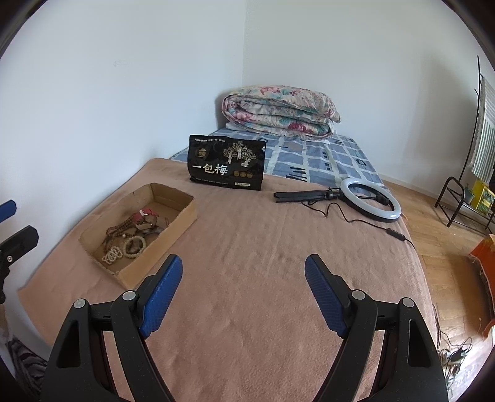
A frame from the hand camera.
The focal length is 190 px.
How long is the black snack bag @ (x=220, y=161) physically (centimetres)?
Roughly 23.4 centimetres at its longest.

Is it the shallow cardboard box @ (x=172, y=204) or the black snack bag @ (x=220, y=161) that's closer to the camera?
Pretty sure it's the shallow cardboard box.

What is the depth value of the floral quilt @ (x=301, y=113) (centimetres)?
Close to 100.8 centimetres.

